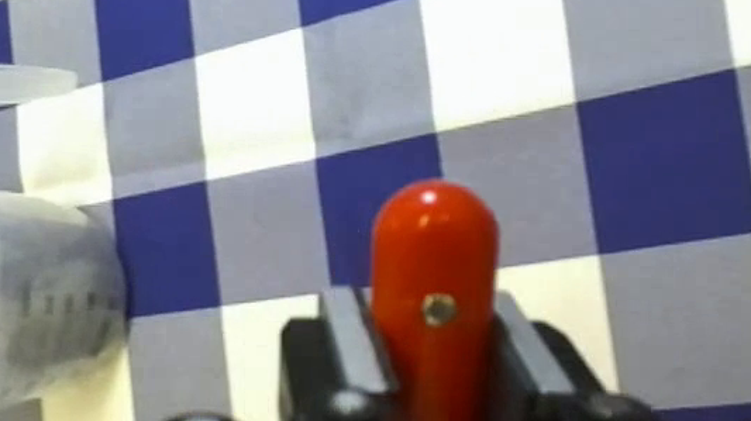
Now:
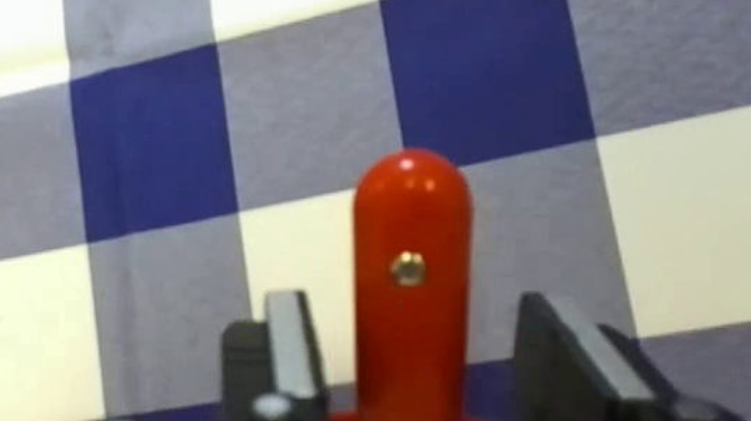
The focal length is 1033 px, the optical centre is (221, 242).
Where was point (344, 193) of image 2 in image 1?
[543, 264]
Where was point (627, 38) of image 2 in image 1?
out of view
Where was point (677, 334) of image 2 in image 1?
out of view
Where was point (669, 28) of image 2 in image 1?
out of view
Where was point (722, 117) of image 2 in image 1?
out of view
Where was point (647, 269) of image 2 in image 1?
out of view
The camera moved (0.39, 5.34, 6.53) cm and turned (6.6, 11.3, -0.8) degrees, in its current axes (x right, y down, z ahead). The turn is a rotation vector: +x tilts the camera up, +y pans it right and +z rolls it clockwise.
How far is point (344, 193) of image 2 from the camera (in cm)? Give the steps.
In image 1: (543, 264)
Lens distortion: small
Corrected for the turn = (543, 264) rotated by (-6.6, -11.3, 0.8) degrees = (330, 384)
Shift in y = 384 - 193 = 191 px
Pixels from centre = 384 - 242 = 142 px
Depth = (focal length * move down - pixels from centre * move ahead) / shift = (1033 * 5.34 - 142 * 6.53) / 191 = (5516.22 - 927.26) / 191 = 4588.96 / 191 = 24.0 cm
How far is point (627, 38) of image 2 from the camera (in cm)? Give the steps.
In image 1: out of view, so can't triangulate
Depth by eye ≈ 22.5 cm
